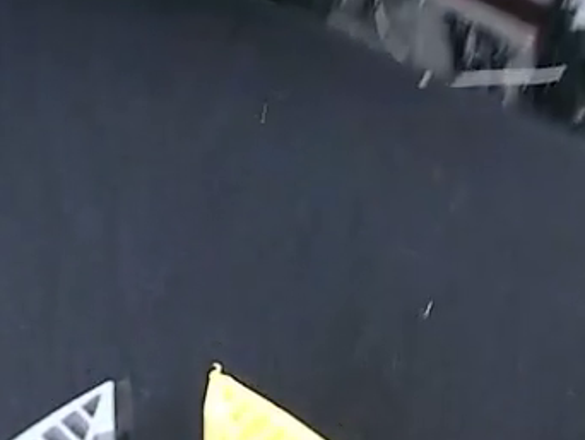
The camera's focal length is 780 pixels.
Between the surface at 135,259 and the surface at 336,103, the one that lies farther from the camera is the surface at 336,103.
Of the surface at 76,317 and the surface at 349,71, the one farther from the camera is the surface at 349,71.
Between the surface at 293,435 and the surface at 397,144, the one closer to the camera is the surface at 293,435.
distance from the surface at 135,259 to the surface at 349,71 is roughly ten centimetres
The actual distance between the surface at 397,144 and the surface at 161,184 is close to seven centimetres.
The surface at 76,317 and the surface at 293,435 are seven centimetres apart.
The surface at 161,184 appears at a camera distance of nineteen centimetres.
